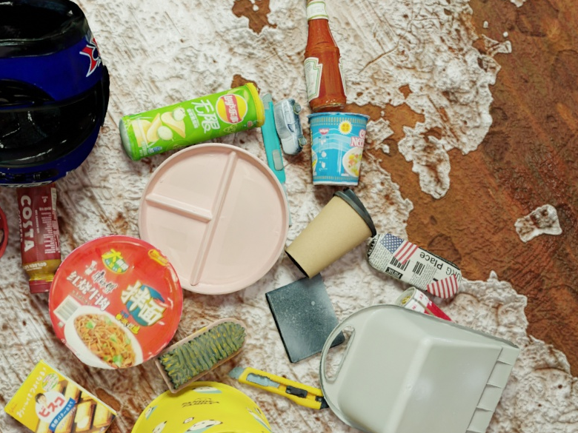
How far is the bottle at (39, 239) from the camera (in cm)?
100.4
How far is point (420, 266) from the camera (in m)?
1.075
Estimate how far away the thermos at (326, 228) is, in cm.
106.0
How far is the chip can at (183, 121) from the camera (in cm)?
105.0
